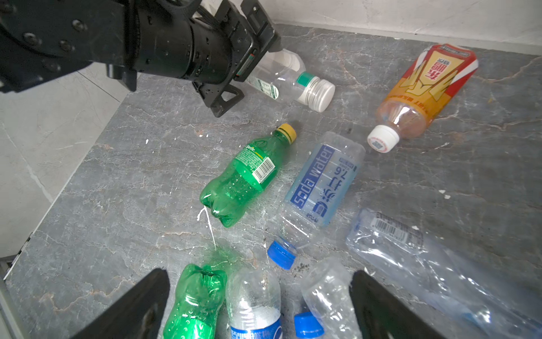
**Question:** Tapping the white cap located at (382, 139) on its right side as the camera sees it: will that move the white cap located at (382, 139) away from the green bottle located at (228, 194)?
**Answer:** No.

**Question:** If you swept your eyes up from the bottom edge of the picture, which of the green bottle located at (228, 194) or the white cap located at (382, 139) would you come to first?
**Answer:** The green bottle.

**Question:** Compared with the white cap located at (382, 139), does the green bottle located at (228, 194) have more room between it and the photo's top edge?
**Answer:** Yes.

